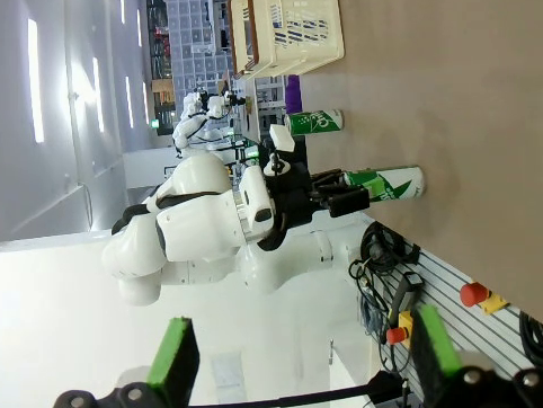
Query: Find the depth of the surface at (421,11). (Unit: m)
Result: 0.539
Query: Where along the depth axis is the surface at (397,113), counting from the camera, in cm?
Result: 68.2
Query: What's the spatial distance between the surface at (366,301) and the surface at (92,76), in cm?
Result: 439.4
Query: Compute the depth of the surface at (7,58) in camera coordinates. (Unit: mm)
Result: 2462
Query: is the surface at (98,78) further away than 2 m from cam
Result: Yes.
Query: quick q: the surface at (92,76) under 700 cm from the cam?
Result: Yes.
